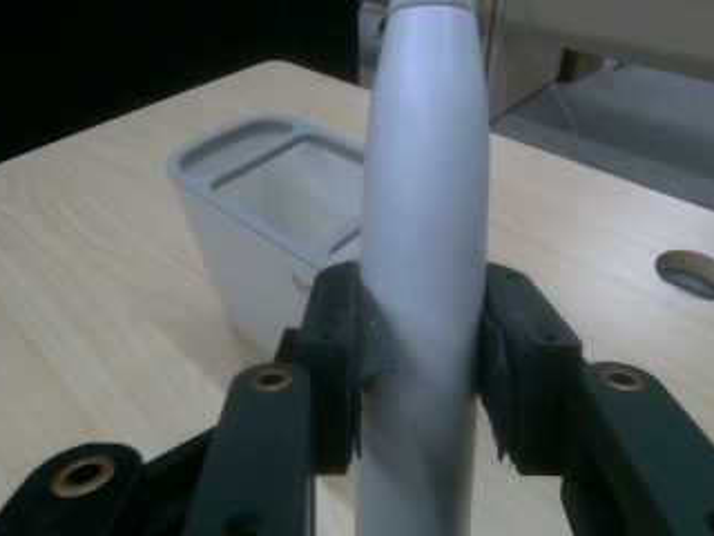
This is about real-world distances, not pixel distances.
Query: Estimate the distance that separates the point at [576, 485] and the point at [367, 510]. Round it.
Result: 4 cm.
Query: Is the distance from the camera to the point at [545, 90] greater than the distance to the point at [313, 155]?
Result: Yes.
Query: Which one is more in the foreground, the point at [576, 485] or the point at [367, 510]?
Result: The point at [576, 485].
